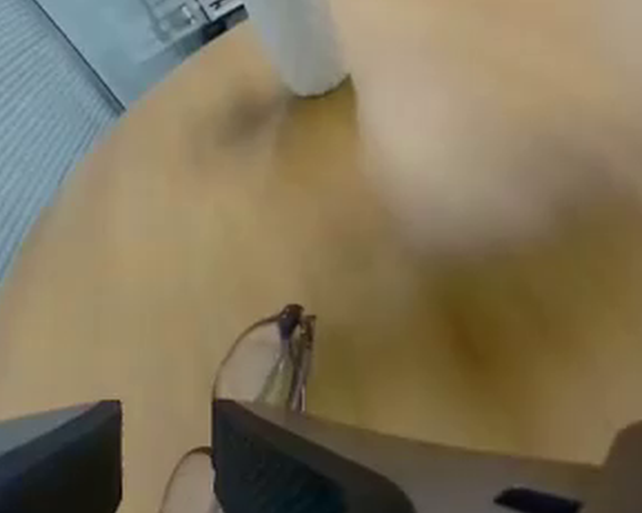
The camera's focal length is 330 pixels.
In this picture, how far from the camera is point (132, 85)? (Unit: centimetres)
103.3 cm.
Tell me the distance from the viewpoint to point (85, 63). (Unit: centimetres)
78.5 cm.
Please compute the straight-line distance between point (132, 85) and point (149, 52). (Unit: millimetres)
402 mm.
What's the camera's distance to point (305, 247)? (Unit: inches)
8.4 in.
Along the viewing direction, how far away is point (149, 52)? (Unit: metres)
1.273 m.
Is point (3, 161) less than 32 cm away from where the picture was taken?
Nope.
